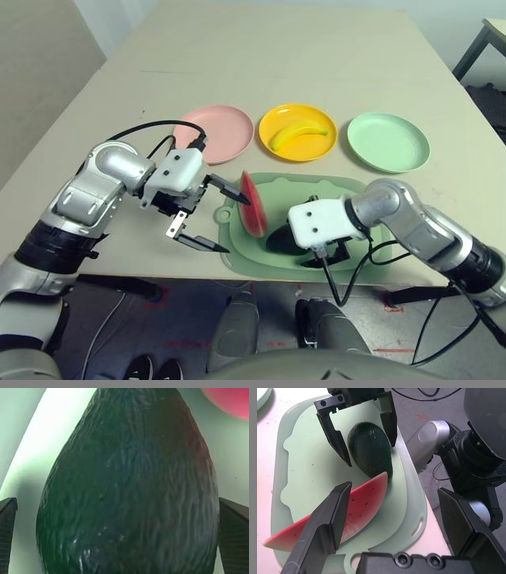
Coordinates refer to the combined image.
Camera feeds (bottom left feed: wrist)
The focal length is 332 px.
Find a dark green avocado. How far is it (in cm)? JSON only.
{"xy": [127, 503], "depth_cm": 9.3}
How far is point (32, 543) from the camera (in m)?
0.139
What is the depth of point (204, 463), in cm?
10.2
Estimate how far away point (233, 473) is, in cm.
14.5
